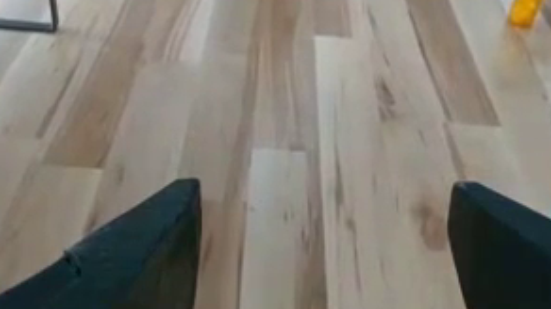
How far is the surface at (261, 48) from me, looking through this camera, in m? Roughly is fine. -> 0.48 meters
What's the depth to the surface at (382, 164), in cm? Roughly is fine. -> 39 centimeters
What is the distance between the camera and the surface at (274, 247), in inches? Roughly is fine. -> 13 inches
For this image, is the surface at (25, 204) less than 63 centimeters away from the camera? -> Yep
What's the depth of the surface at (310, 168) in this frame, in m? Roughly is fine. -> 0.38 meters
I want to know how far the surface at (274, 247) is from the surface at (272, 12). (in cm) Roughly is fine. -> 25 centimeters
